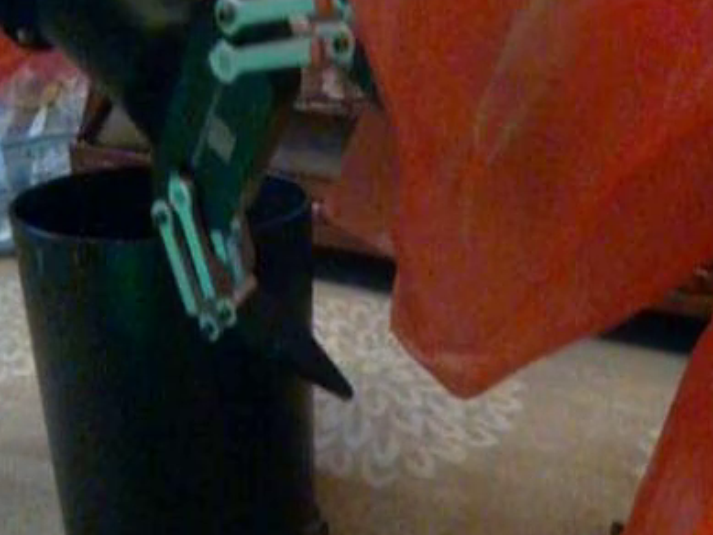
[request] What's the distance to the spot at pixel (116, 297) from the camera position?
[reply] ~0.418 m
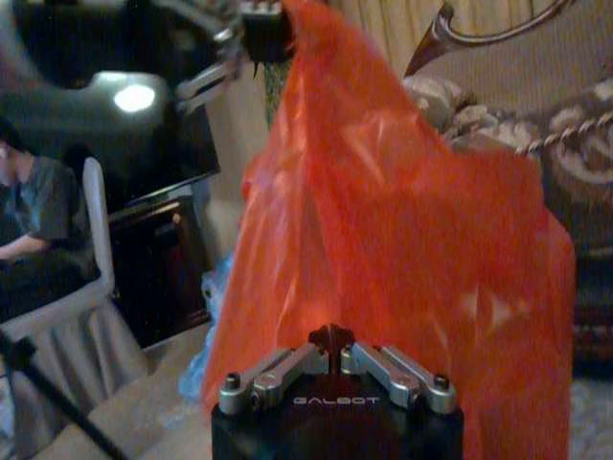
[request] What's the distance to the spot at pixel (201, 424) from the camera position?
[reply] ~1.053 m
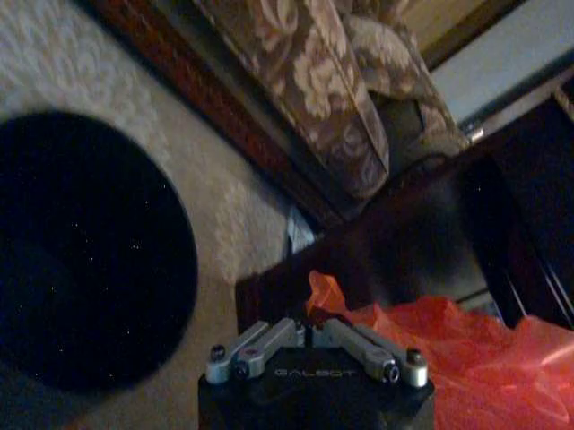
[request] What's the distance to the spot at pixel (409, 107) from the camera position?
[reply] ~1.210 m
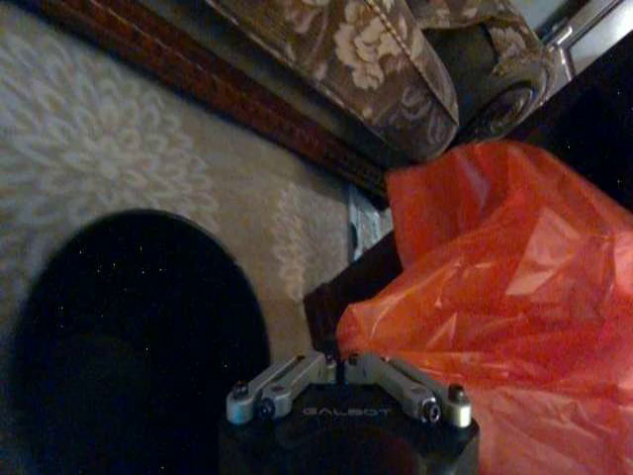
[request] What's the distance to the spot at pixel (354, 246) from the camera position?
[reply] ~1.148 m
